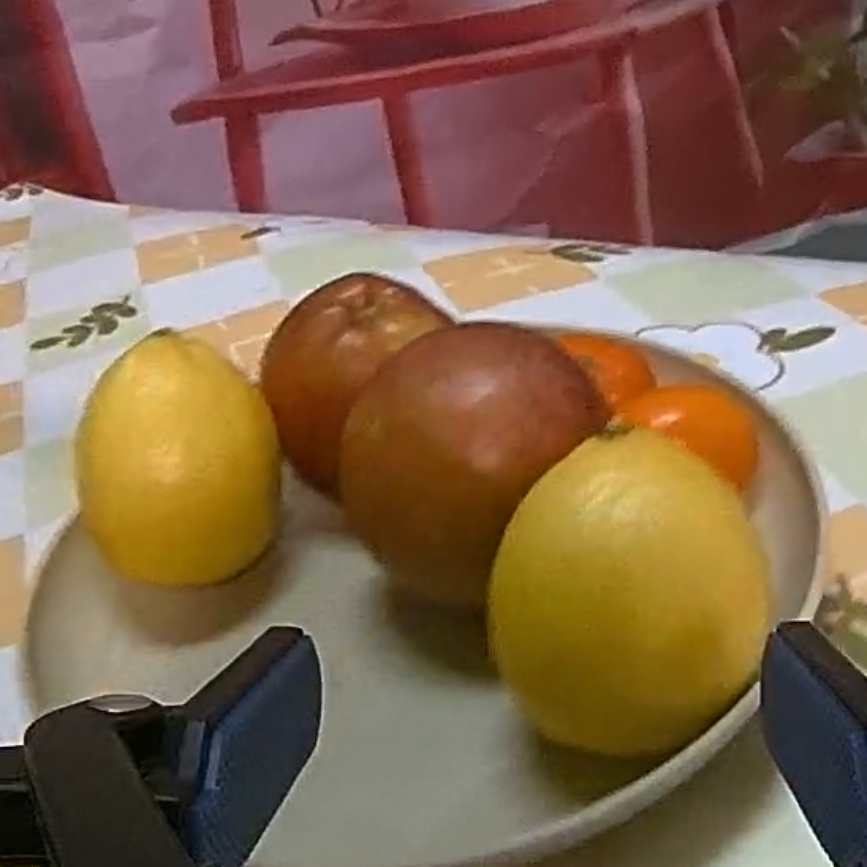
> Depth of the beige plate at (423, 782) from the viewer? Answer in inches. Answer in JSON.
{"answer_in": 10}
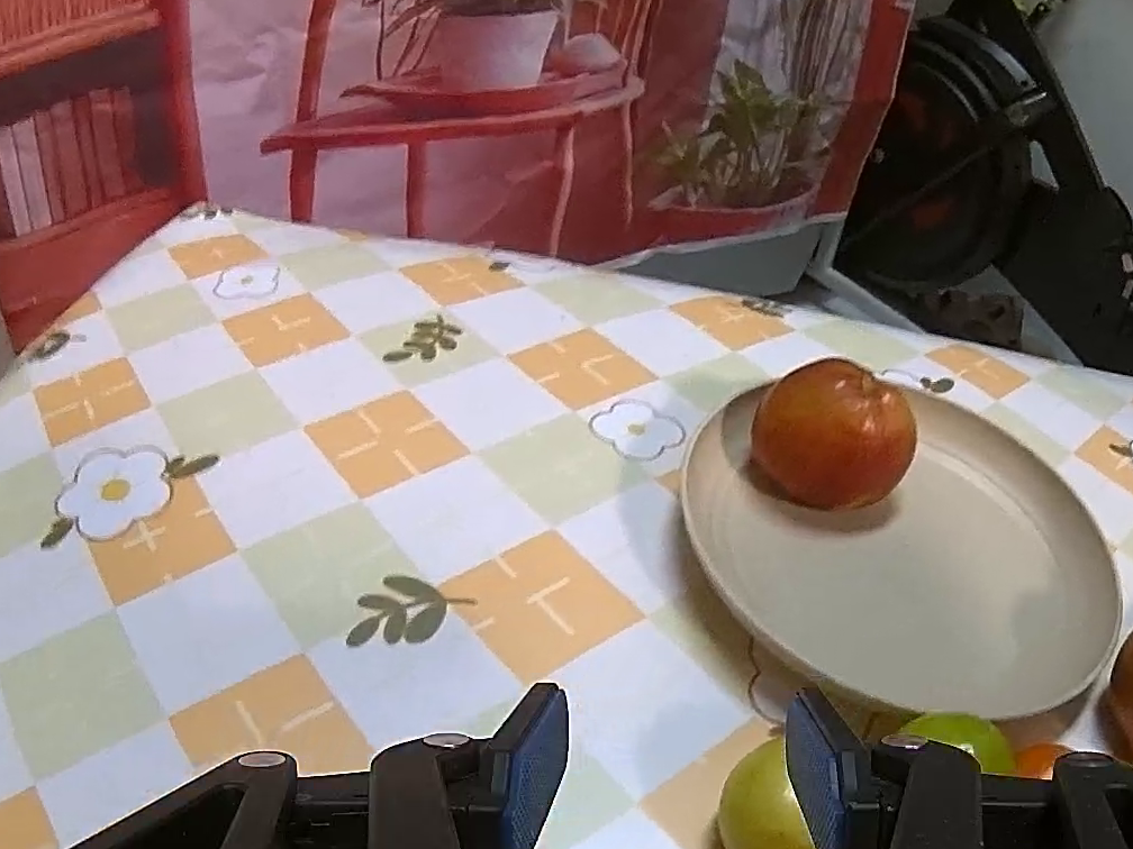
> Depth of the exercise bike at (950, 200) from the viewer? Answer in inches. Answer in JSON.
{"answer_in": 52}
